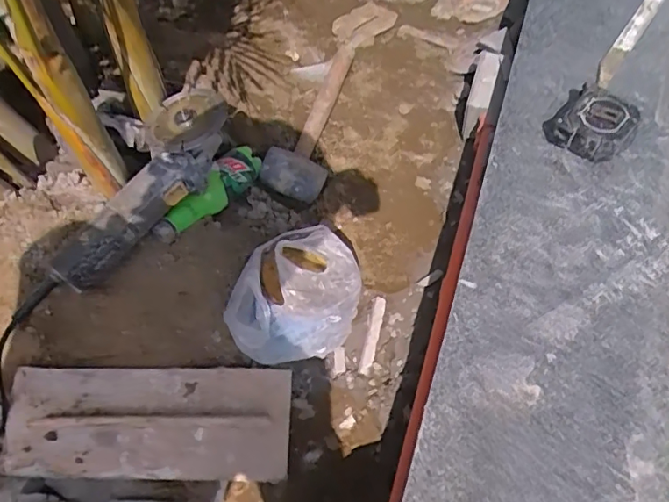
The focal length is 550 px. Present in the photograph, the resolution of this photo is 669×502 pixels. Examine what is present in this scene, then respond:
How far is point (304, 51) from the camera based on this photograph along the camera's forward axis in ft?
3.526

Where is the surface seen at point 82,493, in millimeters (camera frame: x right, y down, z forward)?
(-298, 287, 648)

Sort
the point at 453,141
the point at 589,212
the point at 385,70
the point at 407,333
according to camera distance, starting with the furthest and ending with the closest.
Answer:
1. the point at 385,70
2. the point at 453,141
3. the point at 407,333
4. the point at 589,212

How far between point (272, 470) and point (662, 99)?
2.208ft

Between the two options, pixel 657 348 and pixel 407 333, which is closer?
pixel 657 348

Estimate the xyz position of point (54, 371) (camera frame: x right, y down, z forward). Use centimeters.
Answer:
(-34.7, 15.0, 67.9)

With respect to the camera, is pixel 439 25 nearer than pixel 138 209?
No

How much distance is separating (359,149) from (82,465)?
0.595 meters

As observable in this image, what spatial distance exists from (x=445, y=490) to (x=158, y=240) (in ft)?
1.458

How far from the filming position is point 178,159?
668 millimetres

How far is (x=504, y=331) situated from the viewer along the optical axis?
545 millimetres

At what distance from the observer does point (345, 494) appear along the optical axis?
624 mm

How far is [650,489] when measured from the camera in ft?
1.511

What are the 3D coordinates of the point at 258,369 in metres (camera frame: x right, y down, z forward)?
(-0.097, 0.150, 0.697)

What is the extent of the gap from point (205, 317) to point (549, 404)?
0.420 metres

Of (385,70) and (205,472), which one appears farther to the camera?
(385,70)

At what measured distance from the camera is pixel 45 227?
0.688 m

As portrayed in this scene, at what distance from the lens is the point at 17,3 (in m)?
0.410

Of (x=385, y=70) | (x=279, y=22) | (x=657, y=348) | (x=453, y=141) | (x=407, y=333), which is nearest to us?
(x=657, y=348)

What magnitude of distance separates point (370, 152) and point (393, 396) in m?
0.413

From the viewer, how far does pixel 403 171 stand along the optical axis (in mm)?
857

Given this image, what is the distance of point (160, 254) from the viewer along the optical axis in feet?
2.271

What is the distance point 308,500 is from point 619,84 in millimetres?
655
